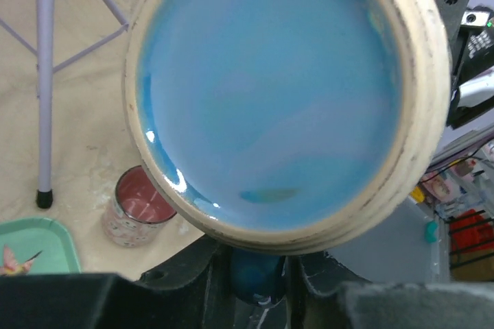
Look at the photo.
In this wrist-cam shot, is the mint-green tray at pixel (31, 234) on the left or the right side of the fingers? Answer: left
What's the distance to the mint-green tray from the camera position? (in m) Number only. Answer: 0.388
